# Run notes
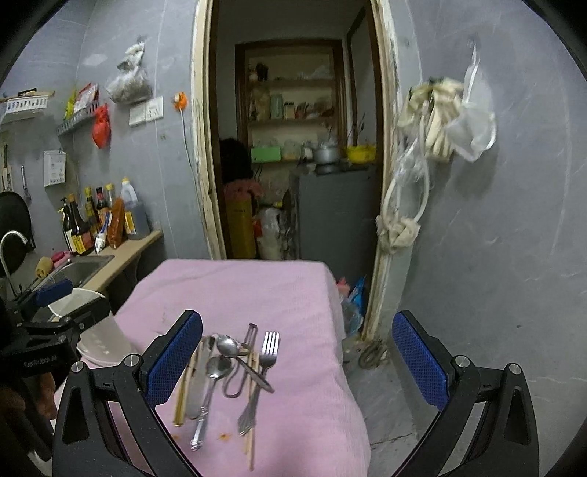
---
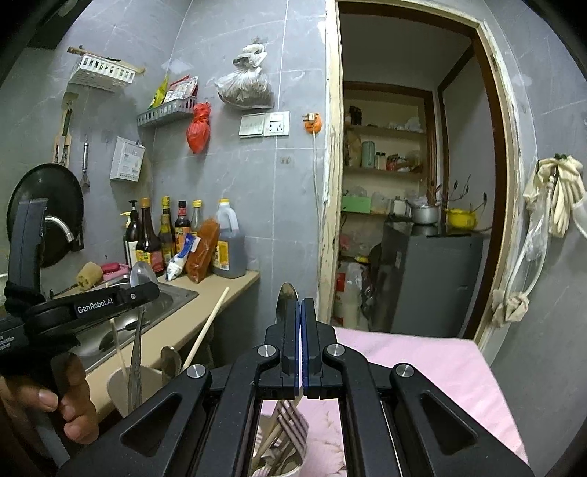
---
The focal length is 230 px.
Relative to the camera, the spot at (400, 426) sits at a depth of 0.047 metres.
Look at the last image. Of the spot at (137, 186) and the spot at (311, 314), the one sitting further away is the spot at (137, 186).
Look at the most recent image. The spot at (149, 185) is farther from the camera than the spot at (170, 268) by 0.147 metres.
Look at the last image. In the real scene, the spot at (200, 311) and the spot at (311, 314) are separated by 0.460 metres, point to point.
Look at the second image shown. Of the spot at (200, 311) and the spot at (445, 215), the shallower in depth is the spot at (200, 311).
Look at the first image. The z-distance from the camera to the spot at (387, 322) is 1.064 metres.
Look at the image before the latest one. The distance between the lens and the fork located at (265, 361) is 0.307 metres.
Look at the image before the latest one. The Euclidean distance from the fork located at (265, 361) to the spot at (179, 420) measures 0.159 metres.
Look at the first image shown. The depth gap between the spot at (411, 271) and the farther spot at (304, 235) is 0.369 metres.
